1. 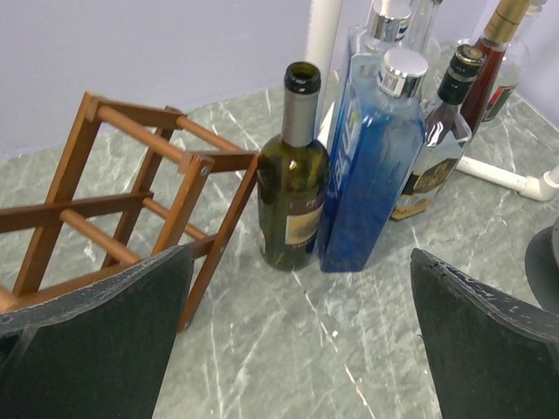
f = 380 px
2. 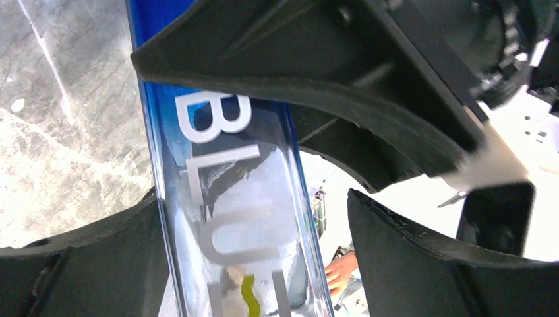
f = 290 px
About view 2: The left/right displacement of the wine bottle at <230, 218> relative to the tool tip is 1.2 centimeters to the left.
